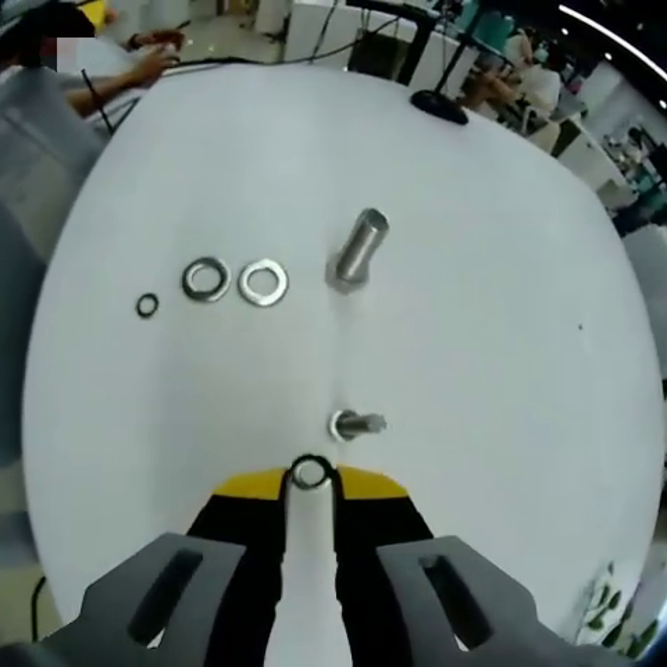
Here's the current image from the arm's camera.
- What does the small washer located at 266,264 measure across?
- approx. 0.034 meters
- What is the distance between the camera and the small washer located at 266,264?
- approx. 0.205 meters
